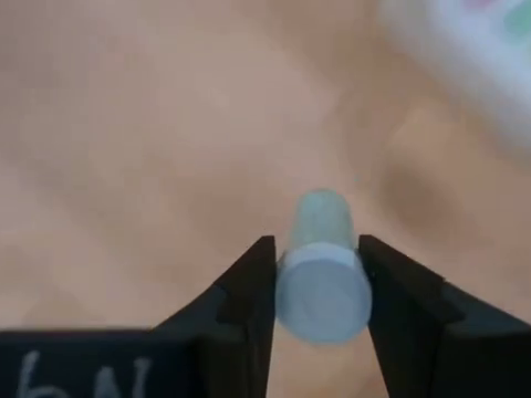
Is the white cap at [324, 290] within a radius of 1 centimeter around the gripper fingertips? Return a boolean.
False
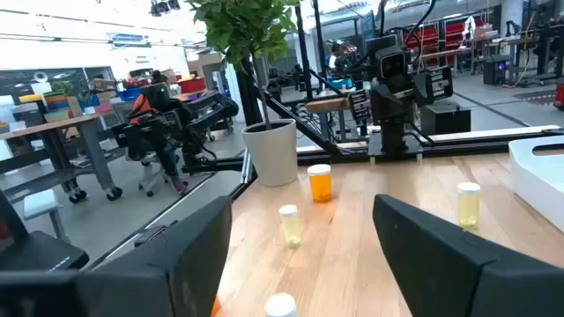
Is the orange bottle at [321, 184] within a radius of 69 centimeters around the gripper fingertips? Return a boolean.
True
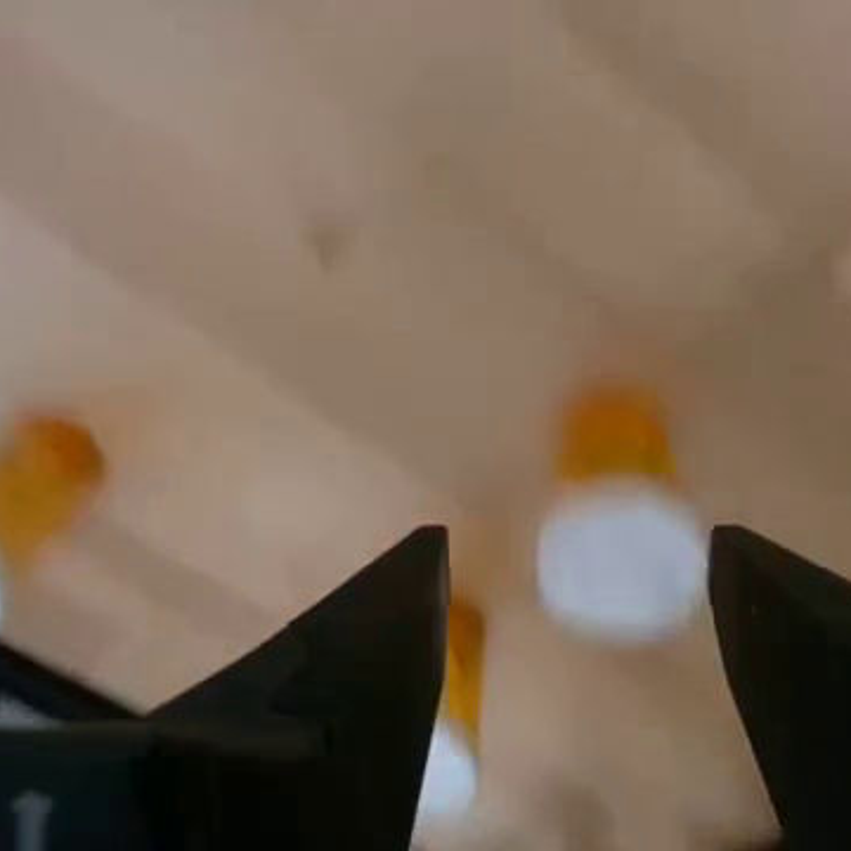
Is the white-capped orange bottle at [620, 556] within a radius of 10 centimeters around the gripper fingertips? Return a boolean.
True
